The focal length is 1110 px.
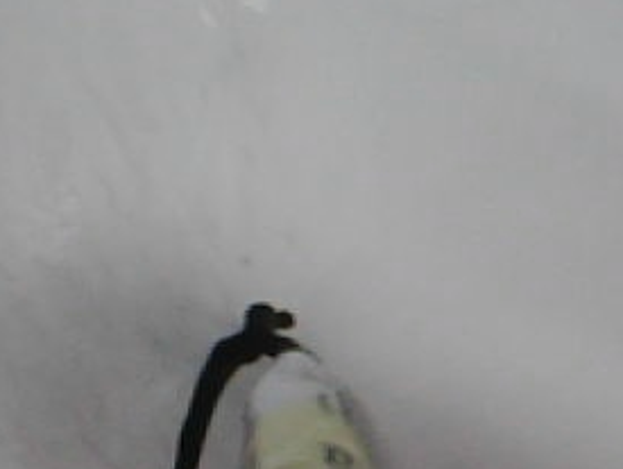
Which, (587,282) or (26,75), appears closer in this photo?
(587,282)

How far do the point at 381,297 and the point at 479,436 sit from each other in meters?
0.03

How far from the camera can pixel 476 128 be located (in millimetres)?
175

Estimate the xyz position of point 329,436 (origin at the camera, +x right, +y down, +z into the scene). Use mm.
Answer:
(2, 26, 141)

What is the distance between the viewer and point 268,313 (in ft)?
0.60

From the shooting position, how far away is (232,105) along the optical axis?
188 mm

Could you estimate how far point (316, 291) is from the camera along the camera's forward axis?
18.1cm

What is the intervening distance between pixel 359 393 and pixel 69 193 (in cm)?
6.1

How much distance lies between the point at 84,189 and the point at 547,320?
0.08 m

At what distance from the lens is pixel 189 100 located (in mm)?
190

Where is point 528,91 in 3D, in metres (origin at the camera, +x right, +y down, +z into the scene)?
(0.034, -0.022, 0.173)

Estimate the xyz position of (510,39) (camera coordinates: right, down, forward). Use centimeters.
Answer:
(3.1, -3.0, 17.4)

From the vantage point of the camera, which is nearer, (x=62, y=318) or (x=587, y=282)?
(x=587, y=282)

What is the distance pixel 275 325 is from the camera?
18.3 cm

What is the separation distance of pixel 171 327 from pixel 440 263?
4.7 cm

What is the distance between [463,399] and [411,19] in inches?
2.41

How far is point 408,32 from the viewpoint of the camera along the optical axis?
0.591ft

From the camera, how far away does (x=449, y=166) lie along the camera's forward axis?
176mm

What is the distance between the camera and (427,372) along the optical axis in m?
0.17

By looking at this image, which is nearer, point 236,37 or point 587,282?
point 587,282

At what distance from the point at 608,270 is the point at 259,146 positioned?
6.0cm
